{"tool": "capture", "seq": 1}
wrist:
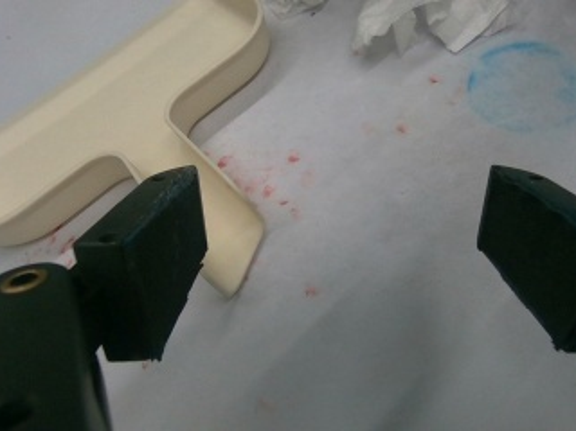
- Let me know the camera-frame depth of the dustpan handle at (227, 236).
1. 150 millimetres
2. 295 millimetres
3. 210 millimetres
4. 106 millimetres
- 1. 150 millimetres
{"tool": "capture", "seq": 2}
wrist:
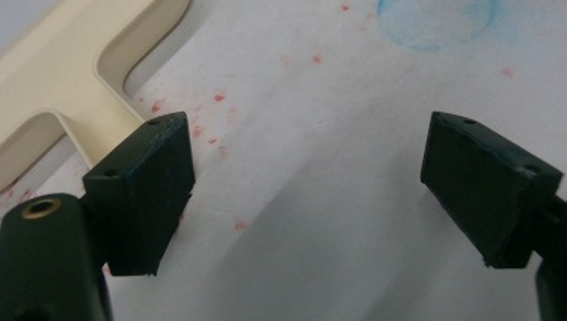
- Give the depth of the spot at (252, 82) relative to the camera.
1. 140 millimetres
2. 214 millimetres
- 1. 140 millimetres
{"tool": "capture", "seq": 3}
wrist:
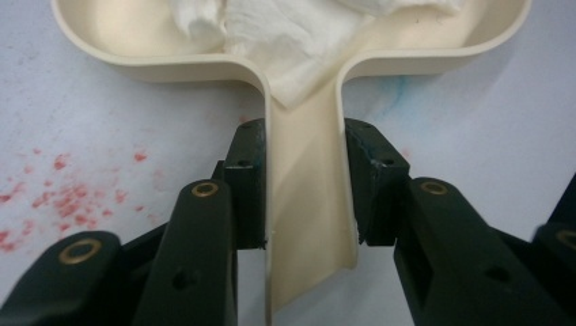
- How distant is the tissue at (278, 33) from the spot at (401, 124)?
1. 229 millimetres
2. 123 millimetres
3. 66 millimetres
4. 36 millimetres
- 3. 66 millimetres
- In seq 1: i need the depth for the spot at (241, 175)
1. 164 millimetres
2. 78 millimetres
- 1. 164 millimetres
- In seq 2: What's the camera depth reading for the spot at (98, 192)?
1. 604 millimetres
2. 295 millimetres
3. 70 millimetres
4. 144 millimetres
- 3. 70 millimetres
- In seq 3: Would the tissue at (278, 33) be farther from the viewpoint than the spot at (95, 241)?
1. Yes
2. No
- 1. Yes
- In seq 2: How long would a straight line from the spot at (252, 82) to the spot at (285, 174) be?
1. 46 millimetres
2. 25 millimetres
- 1. 46 millimetres
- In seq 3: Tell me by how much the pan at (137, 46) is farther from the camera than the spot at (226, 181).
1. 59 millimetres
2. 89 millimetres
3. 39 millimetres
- 3. 39 millimetres
